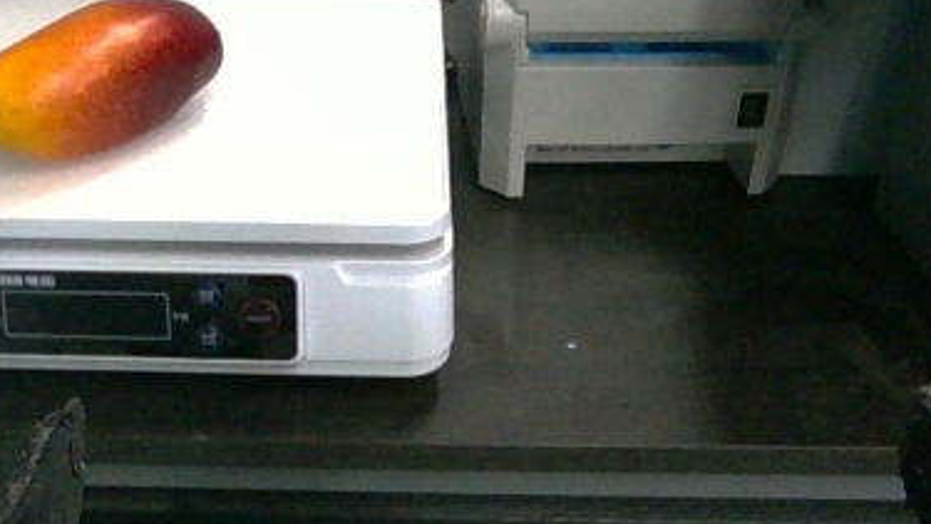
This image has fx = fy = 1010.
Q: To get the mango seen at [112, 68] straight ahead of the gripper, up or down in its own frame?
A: down
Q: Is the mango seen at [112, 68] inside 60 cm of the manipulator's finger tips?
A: yes
